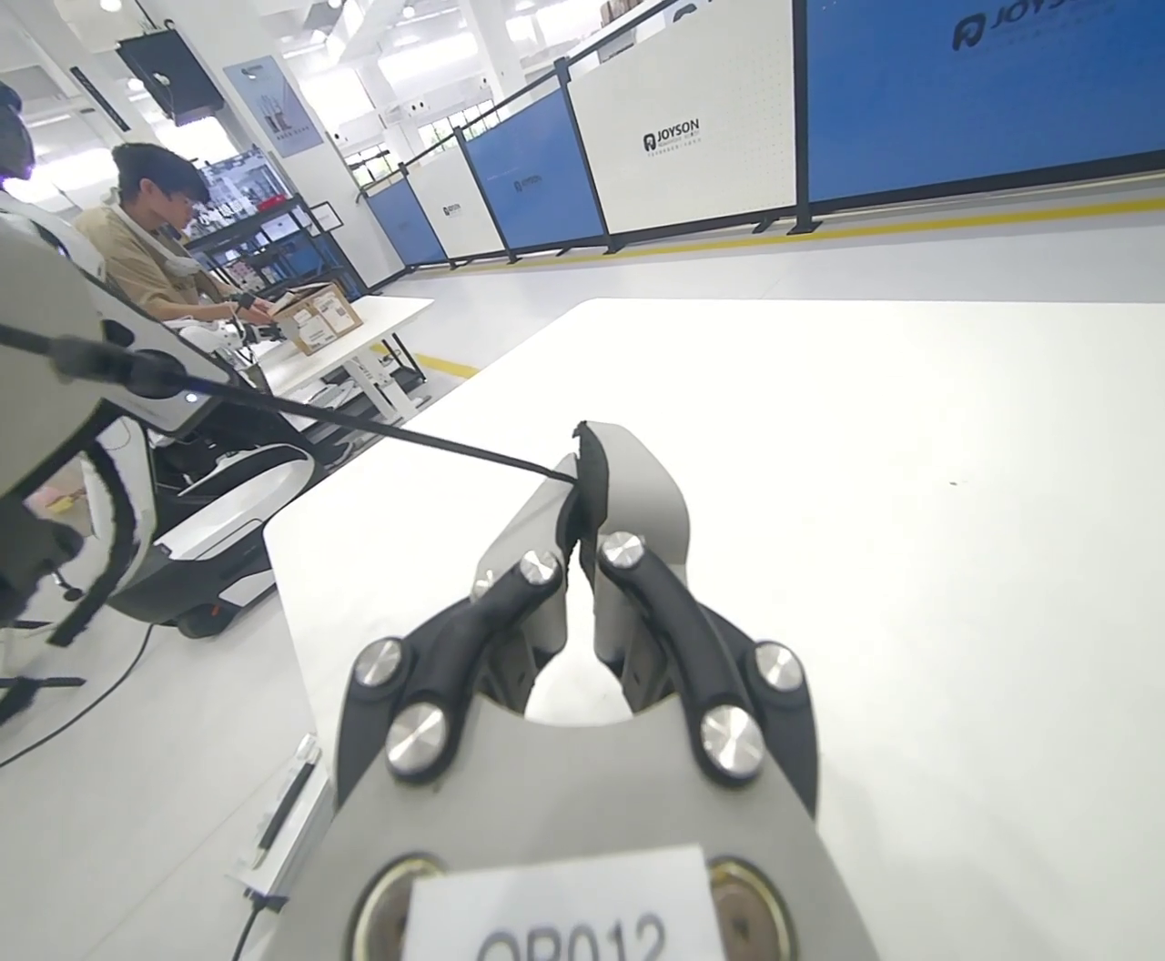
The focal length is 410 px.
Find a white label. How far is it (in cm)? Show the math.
Location: (644, 905)
Endpoints: (410, 903), (712, 903)
Size in pixels = 712 − 410 = 302 px
Physical size ≈ 3.2 cm
Distance from the camera = focal length × physical size ÷ size in pixels = 410 × 3.2 ÷ 302 = 4.3 cm
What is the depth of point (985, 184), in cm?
154.3
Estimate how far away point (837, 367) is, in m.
0.362
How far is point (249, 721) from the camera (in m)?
1.127
